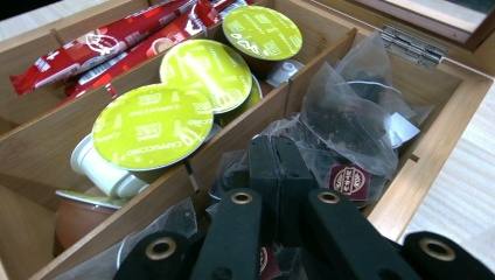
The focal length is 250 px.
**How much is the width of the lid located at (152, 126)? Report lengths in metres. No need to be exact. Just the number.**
0.05

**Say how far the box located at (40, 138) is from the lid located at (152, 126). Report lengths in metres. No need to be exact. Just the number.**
0.06

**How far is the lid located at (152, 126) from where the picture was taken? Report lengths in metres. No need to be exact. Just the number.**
0.11

